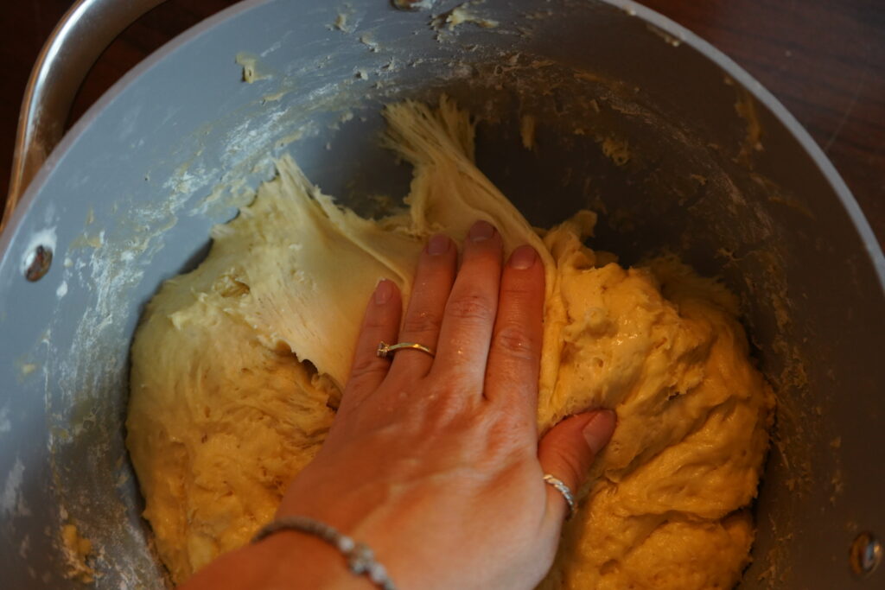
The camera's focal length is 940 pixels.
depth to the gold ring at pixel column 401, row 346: 33.6cm.
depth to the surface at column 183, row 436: 35.9cm.
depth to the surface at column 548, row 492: 30.4cm.
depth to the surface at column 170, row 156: 34.5cm.
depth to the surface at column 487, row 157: 39.5cm.
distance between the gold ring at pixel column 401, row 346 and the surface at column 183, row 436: 9.4cm.
